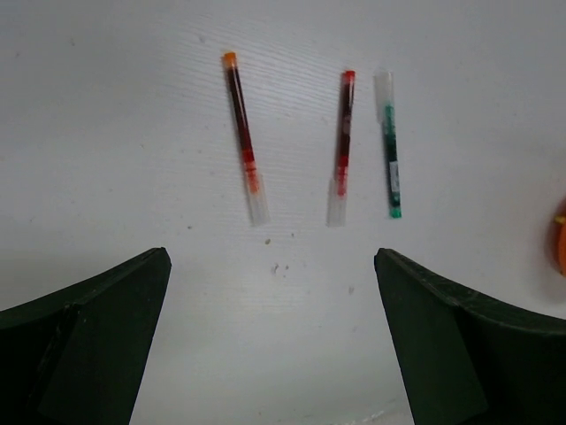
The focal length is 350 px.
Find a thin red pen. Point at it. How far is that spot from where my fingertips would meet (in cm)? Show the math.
Where the fingertips would meet: pixel (271, 255), depth ≈ 14.9 cm
Thin red pen: pixel (339, 183), depth ≈ 32.5 cm
Ahead = object depth - fingertip depth = 32.5 - 14.9 = 17.6 cm
Right of the fingertips ≈ 5.6 cm
Down from the fingertips ≈ -4.8 cm
Straight-line distance = √(ahead² + right² + down²) = √(17.6² + 5.6² + (-4.8)²) = 19.1 cm
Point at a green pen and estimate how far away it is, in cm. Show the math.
Position in the image: (384, 77)
Edge pixels: (383, 70), (392, 217)
Apparent size = √((392 - 383)² + (217 - 70)²) = 147 px
True size ≈ 14.3 cm
Distance from the camera = focal length · true size / apparent size = 350 · 14.3 / 147 = 34.0 cm
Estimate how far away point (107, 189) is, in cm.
25.9
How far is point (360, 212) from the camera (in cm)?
34.3
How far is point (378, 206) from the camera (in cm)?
35.0
